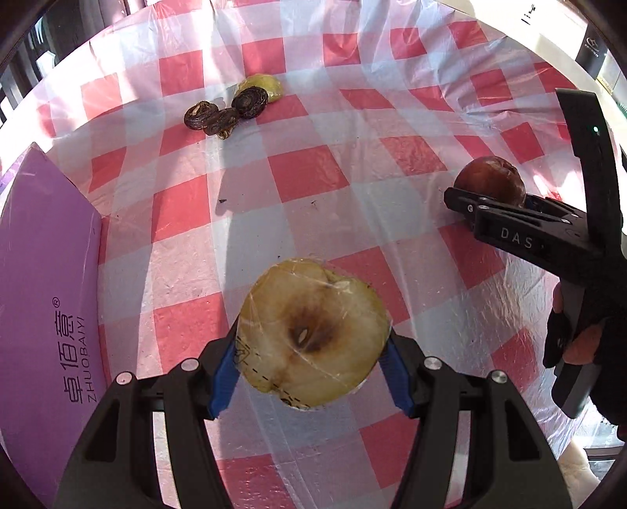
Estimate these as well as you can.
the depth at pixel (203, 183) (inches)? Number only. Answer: 7.4
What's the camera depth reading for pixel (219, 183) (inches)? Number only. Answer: 7.4
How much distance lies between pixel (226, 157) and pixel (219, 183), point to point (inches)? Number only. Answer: 1.3
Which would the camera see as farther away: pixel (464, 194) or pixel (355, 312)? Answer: pixel (464, 194)
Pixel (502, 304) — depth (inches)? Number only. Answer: 6.0
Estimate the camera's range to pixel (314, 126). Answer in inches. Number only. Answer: 8.7
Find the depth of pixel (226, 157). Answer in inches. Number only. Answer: 7.9
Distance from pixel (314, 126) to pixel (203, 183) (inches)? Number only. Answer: 4.9
